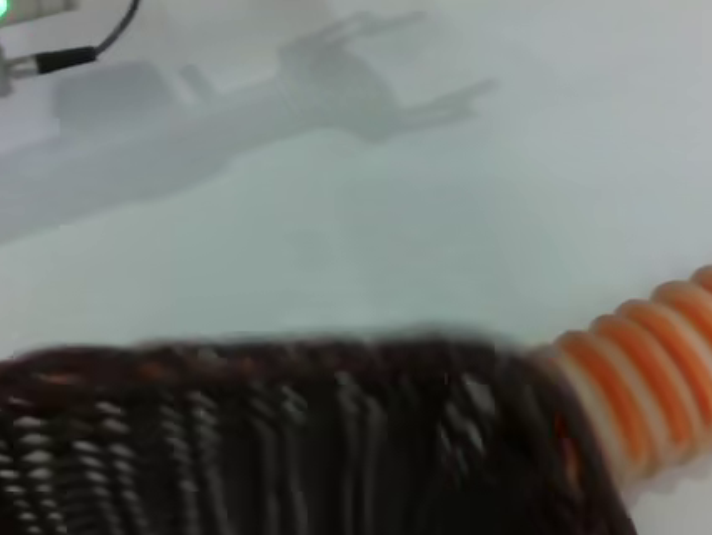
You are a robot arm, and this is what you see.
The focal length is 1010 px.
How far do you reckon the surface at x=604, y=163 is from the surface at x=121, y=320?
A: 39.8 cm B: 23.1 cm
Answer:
B
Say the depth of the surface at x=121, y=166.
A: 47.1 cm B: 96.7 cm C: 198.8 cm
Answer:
A
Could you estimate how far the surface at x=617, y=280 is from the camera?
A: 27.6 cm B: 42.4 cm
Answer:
B
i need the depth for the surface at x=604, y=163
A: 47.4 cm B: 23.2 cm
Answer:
A
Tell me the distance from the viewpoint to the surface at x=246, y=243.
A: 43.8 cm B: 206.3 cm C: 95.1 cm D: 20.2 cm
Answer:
A
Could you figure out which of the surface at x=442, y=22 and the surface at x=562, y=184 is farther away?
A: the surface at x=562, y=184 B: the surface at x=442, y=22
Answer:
B
